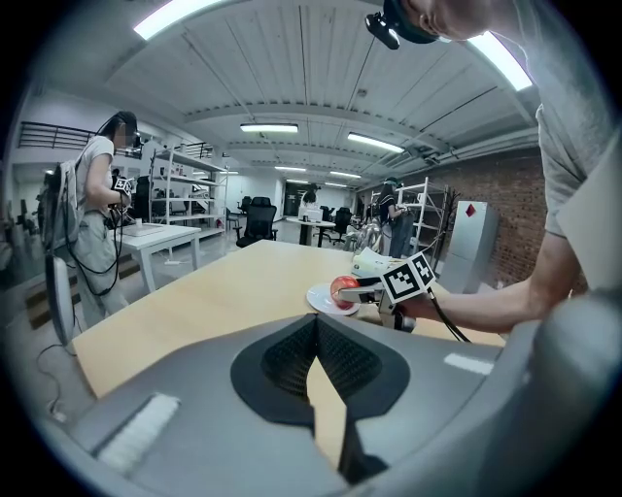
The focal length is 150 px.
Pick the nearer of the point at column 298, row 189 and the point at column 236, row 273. point at column 236, row 273
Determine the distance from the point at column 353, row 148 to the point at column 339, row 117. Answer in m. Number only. 1.77
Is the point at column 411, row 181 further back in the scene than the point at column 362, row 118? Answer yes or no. Yes.
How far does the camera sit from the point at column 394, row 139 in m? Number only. 2.60
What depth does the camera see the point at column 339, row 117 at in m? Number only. 2.03
